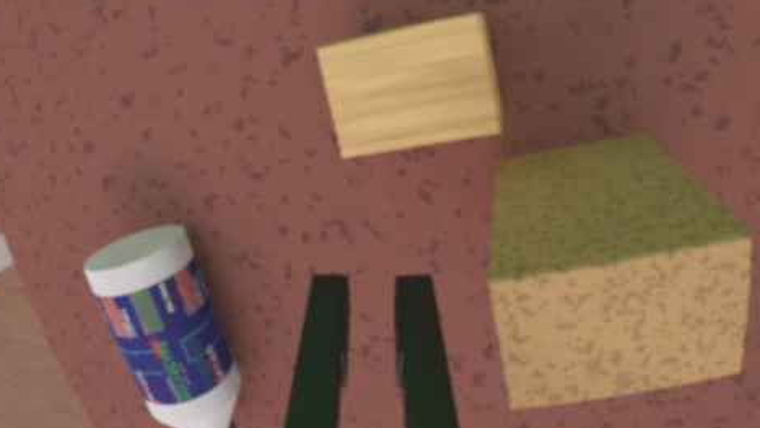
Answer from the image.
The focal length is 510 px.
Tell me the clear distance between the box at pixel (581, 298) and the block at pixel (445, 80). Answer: around 2.1 centimeters
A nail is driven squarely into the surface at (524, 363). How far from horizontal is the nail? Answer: around 90°
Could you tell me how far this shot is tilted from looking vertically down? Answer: around 25°
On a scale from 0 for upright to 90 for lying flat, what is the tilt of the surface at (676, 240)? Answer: around 1°
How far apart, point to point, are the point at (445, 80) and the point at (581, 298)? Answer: around 9.4 centimeters
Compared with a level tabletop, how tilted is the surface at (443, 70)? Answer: around 0°
